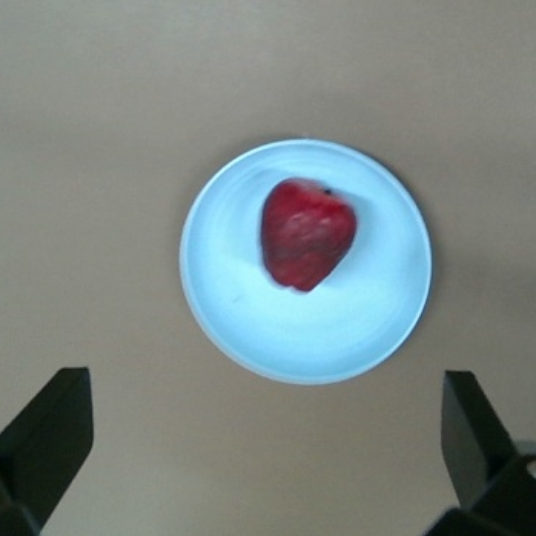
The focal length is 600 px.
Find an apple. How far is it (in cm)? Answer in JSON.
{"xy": [307, 228], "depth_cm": 41.8}
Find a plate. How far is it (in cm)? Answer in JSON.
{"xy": [324, 335], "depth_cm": 49.6}
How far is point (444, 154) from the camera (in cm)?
46.6
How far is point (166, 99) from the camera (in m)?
0.487
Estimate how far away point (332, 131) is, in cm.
47.4
